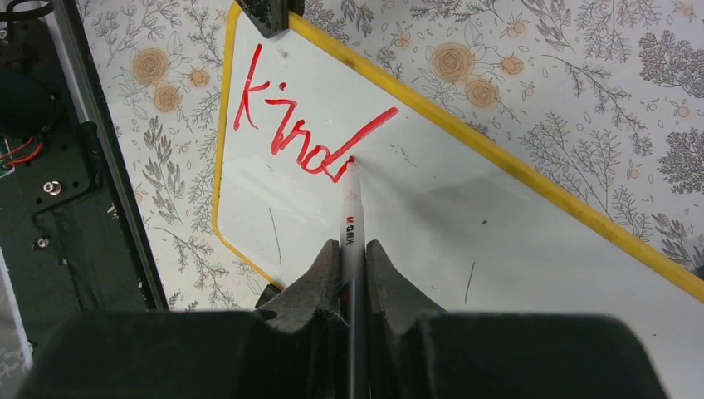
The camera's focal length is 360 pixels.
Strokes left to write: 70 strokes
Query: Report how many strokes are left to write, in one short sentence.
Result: There are 70 strokes left to write.
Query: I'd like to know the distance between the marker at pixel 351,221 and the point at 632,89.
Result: The distance is about 33.0 cm.
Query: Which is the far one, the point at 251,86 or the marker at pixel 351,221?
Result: the point at 251,86
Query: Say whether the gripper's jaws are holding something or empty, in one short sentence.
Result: The gripper's jaws are closed around a marker.
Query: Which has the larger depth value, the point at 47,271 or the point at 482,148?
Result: The point at 47,271 sits farther back.
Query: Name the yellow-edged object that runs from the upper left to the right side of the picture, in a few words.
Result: A whiteboard
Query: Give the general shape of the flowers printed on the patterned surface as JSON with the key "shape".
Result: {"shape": "round"}
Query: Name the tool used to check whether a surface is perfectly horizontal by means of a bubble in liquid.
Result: A spirit level
